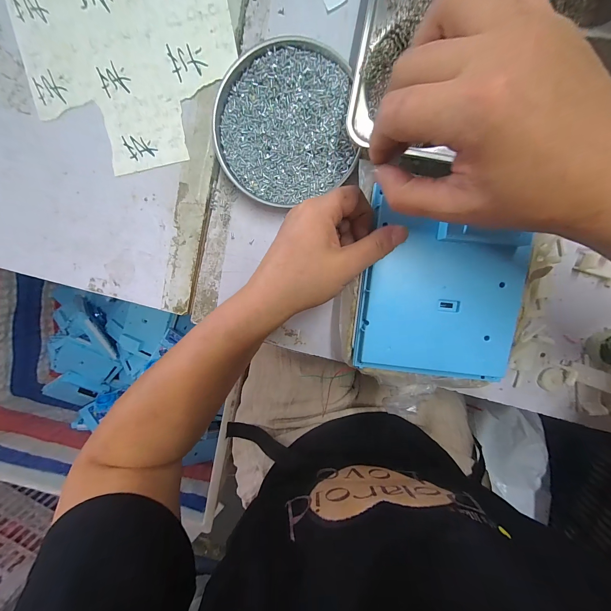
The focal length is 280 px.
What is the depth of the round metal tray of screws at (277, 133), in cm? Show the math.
Endpoints: (286, 36), (285, 209)
Actual size ≈ 15.9 cm
Size in pixels = √((286 − 285)² + (209 − 36)²) = 173 px
Distance from the camera = focal length × actual size ÷ size in pixels = 280 × 15.9 ÷ 173 = 25.7 cm
